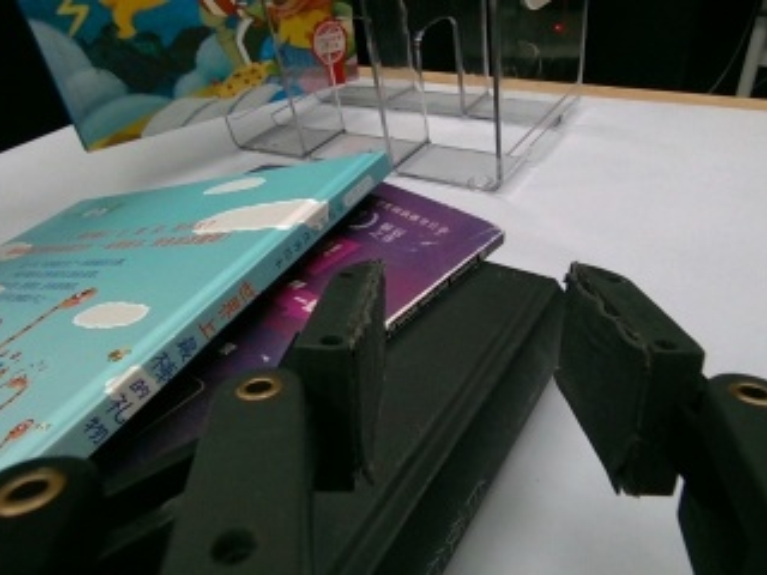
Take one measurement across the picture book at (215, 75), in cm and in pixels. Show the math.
Real size ≈ 21.5 cm
Endpoints: (51, 75), (353, 75)
Size in the image = 353 - 51 = 302 px
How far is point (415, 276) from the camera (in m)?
0.189
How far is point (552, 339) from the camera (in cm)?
18.5
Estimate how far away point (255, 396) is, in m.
0.069
